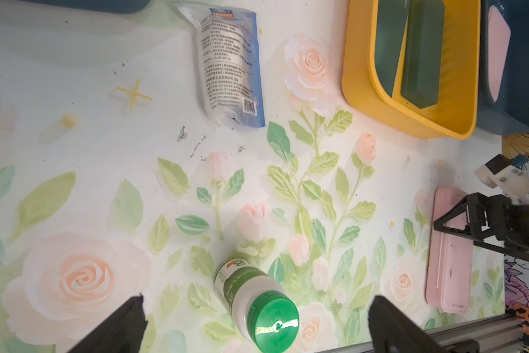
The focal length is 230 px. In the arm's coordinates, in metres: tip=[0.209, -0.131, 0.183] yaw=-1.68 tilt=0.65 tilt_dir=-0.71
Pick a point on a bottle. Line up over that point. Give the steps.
Bottle: pixel (263, 311)
Where the gripper would land: (196, 236)
Offset right in the image ≈ 0.034 m
Offset up in the image ≈ -0.037 m
Image right, in the arm's axes = (cos(yaw), sin(yaw)) = (cos(-1.68), sin(-1.68)) = (-0.109, -0.994)
Image up, in the arm's axes = (-sin(yaw), cos(yaw)) = (0.994, -0.109)
Move = offset right · image right + offset up · image up = 0.034 · (-0.109, -0.994) + (-0.037) · (0.994, -0.109) = (-0.040, -0.030) m
New position = tip + move = (0.209, -0.131) + (-0.040, -0.030) = (0.169, -0.161) m
Distance to move = √((-0.040)² + (-0.030)²) = 0.050 m
Lined up before moving (within 0.02 m)? 0.050 ≥ 0.02, so no
